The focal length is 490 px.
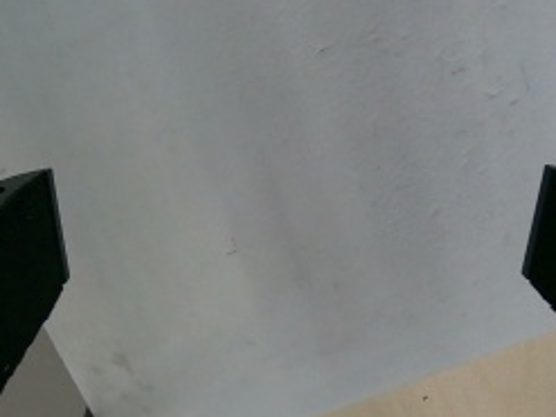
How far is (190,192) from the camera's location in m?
0.22

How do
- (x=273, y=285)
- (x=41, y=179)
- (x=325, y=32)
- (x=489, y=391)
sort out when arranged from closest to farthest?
(x=41, y=179)
(x=325, y=32)
(x=273, y=285)
(x=489, y=391)

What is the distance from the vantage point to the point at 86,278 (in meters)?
0.22

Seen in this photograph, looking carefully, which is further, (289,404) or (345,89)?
(289,404)

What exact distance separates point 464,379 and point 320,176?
0.14m

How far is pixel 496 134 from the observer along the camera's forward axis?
22.4 centimetres

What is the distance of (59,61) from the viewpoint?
7.68 inches

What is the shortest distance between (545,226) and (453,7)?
0.14 metres

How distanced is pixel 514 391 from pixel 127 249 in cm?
21.7

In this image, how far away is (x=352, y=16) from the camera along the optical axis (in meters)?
0.20

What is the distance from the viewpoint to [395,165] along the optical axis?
0.22m

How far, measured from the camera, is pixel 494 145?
226 mm

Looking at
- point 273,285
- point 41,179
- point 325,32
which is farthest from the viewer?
point 273,285

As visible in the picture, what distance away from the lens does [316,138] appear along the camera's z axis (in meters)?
0.22

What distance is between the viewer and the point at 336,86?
0.21 metres

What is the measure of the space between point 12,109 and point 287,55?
0.390 ft

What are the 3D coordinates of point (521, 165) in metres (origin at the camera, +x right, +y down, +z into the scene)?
(0.110, -0.020, 0.230)

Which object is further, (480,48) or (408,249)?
(408,249)

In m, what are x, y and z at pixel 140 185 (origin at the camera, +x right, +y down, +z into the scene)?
(-0.061, -0.010, 0.213)

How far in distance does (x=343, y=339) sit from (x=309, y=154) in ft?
0.31

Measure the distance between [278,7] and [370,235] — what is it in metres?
0.11

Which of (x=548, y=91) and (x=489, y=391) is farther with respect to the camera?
(x=489, y=391)

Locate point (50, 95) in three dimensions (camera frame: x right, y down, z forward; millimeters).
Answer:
(-96, -48, 198)
